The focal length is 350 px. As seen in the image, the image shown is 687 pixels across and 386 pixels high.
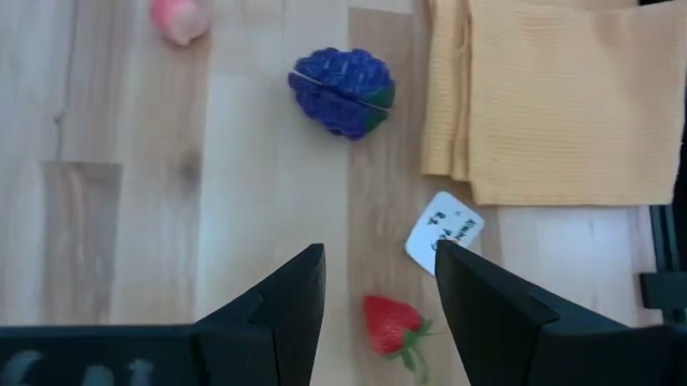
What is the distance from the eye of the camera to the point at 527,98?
227mm

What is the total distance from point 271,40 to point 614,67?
24.3cm

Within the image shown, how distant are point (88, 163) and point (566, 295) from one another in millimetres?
314

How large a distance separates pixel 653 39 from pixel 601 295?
0.603 ft

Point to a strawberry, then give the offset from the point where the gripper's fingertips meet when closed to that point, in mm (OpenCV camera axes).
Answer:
(391, 323), offset (14, 49, 78)

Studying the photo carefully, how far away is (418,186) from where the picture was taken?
22.9 cm

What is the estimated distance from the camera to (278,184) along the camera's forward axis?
213 mm

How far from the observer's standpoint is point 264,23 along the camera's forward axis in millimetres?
224

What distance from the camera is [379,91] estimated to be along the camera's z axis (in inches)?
7.21

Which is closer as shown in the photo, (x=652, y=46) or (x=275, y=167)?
(x=275, y=167)

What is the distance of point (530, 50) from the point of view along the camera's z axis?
233 millimetres

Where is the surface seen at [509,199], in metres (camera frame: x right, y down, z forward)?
(0.105, 0.002, 0.223)

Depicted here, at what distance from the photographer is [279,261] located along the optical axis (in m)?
0.21

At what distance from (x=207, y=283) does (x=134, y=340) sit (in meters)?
0.18

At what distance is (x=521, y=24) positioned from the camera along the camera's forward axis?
23.6 centimetres

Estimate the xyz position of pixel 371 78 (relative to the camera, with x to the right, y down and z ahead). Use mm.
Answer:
(13, -62, 182)

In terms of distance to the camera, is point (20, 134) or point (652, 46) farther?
point (652, 46)

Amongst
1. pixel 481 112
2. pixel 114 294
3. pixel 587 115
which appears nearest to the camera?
pixel 114 294
